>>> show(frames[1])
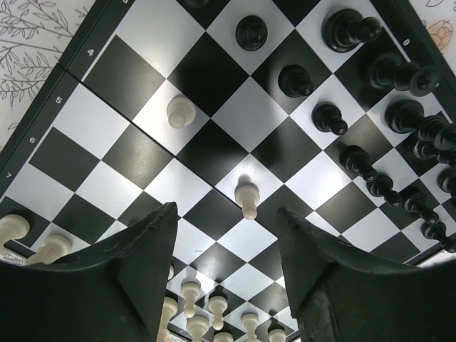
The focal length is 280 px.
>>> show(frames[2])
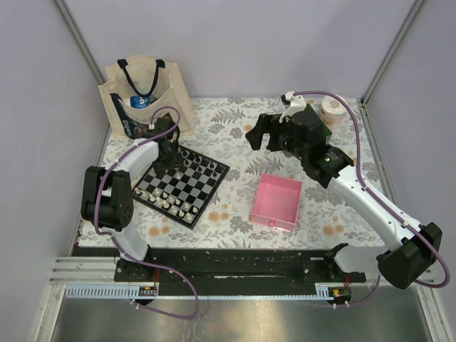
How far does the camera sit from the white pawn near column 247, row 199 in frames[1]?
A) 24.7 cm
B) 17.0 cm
B)
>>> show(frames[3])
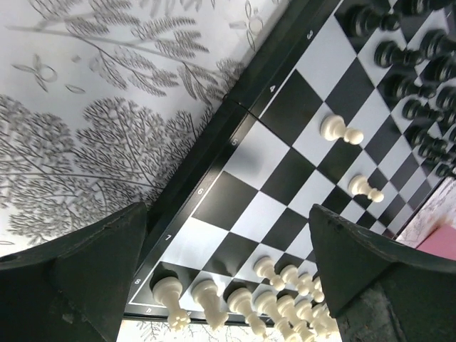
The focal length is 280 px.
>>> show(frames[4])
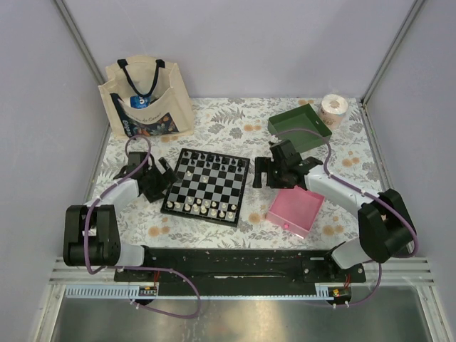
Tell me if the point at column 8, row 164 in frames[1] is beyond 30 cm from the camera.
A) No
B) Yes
A)
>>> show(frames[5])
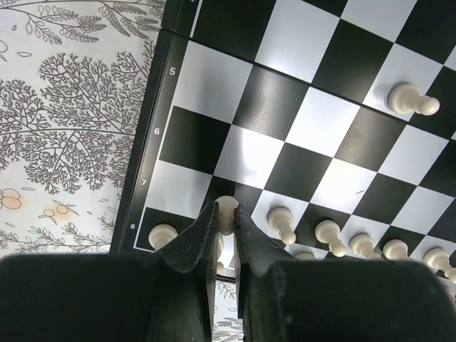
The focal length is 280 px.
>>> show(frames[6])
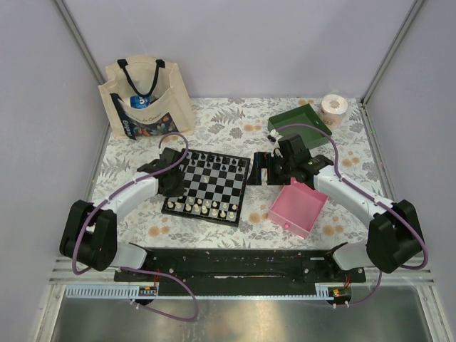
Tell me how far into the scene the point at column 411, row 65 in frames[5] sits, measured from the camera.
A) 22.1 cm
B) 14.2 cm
B)
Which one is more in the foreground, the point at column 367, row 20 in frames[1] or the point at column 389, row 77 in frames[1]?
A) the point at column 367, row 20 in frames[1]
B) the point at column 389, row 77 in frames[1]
A)
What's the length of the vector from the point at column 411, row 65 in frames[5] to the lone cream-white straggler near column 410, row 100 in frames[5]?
2.0 cm
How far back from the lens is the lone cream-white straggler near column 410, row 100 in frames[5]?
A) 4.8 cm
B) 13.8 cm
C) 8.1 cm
B)
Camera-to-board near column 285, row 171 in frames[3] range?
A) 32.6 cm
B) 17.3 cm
B)
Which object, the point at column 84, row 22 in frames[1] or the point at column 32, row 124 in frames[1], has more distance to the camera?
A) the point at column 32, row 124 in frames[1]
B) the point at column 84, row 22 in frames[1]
A)
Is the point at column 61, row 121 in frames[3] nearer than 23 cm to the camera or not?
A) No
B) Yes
B)
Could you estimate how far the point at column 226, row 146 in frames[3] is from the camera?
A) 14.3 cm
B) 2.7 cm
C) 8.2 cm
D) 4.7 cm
A)
